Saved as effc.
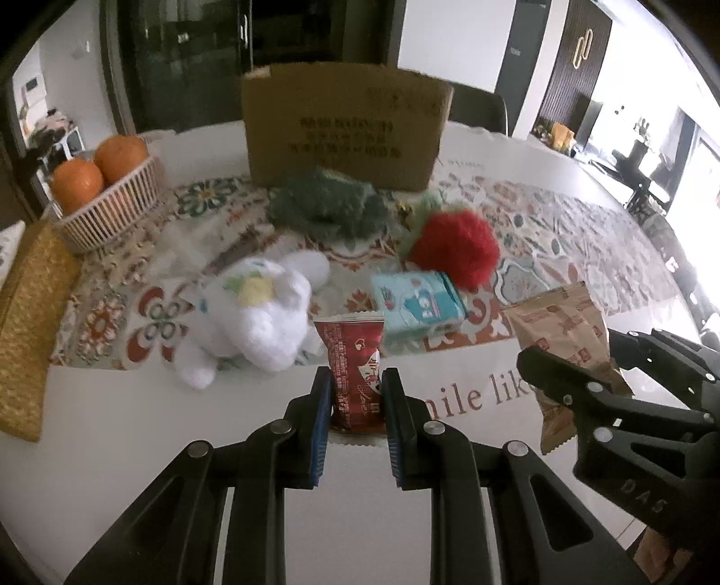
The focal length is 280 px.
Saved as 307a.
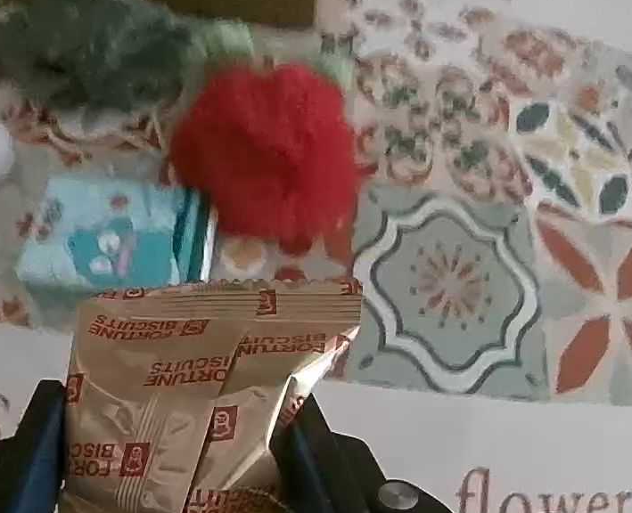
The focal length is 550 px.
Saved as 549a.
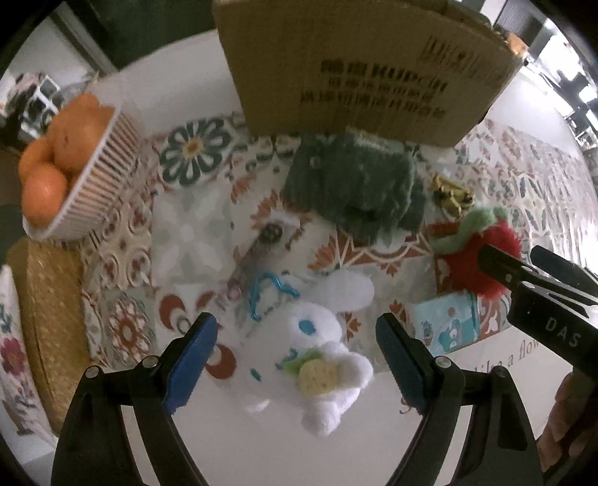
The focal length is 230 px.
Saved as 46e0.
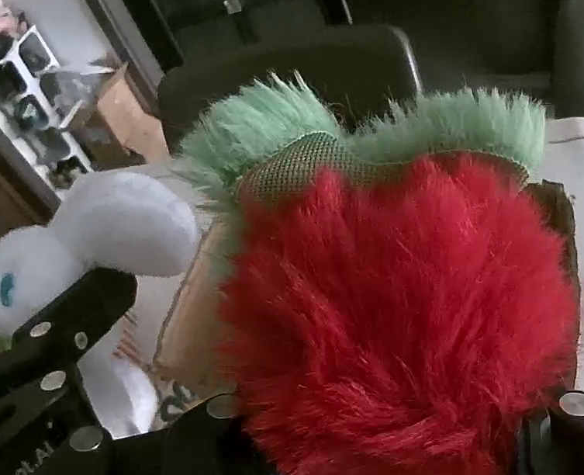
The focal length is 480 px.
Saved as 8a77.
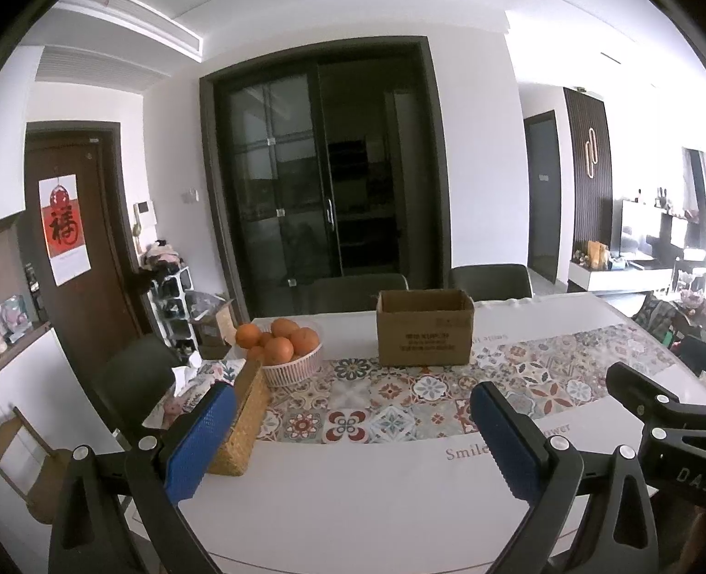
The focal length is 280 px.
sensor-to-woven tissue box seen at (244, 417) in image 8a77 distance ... 46.8 cm
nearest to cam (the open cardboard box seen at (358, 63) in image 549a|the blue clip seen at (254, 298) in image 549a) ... The open cardboard box
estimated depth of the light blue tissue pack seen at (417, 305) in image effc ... 20.9 cm
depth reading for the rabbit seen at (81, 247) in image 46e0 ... 14.6 cm
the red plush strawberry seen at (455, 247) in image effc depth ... 22.0 cm
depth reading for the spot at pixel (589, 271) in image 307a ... 25.9 cm
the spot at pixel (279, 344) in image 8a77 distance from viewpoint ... 64.6 cm
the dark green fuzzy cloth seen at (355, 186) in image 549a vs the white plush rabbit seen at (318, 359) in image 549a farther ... The dark green fuzzy cloth
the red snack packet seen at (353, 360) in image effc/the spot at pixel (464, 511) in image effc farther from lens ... The red snack packet seen at (353, 360) in image effc
